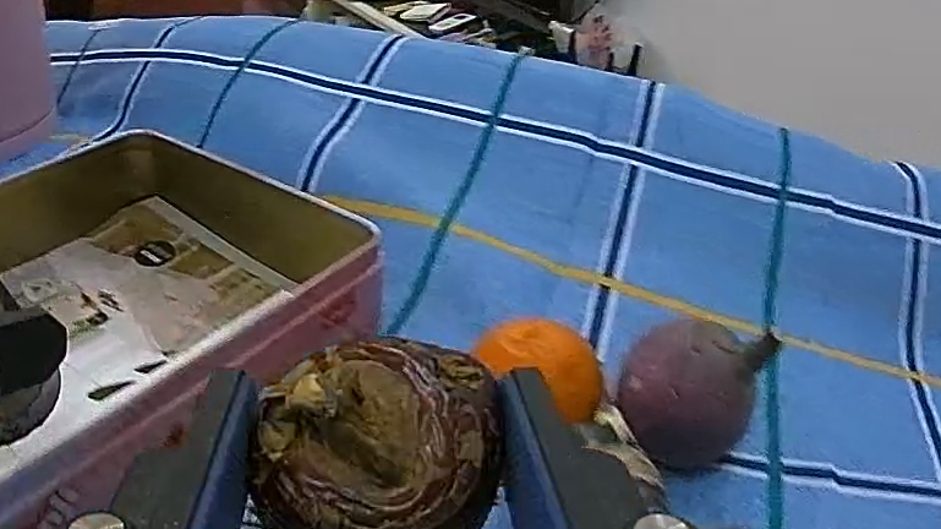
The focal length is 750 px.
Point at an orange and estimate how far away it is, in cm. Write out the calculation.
Location: (521, 343)
Edges: (494, 325), (604, 397)
Apparent size = sqrt((604 - 494)^2 + (397 - 325)^2) = 131 px
Real size ≈ 4.4 cm
Distance from the camera = focal length * real size / apparent size = 750 * 4.4 / 131 = 25.2 cm
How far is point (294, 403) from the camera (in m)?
0.108
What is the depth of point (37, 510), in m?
0.167
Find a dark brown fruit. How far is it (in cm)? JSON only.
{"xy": [378, 442], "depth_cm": 10.5}
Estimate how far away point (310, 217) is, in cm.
29.5
